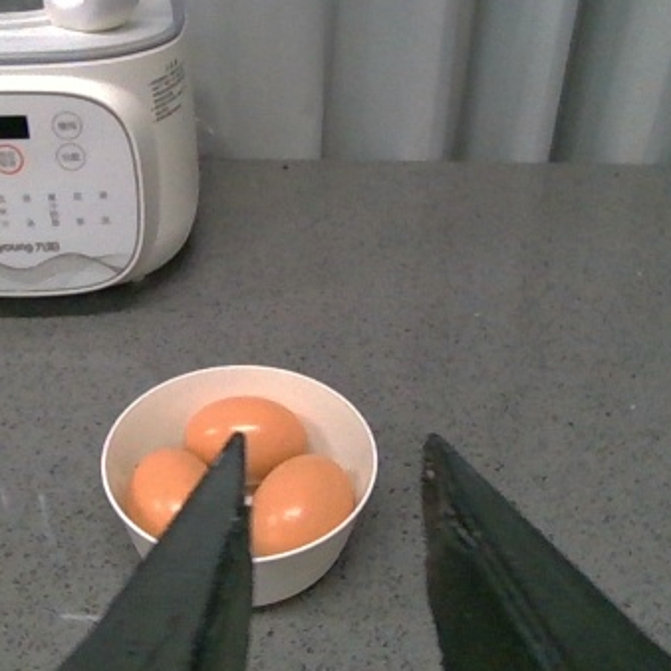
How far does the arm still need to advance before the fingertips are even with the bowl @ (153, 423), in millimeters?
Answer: 212 millimeters
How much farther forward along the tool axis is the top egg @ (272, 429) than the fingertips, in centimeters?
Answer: 20.7 centimeters
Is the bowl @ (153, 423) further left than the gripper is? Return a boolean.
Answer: true
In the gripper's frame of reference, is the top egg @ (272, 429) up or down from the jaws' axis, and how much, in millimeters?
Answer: 176 millimeters down
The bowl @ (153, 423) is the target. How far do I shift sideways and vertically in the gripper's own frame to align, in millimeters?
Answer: 56 millimeters left and 177 millimeters down
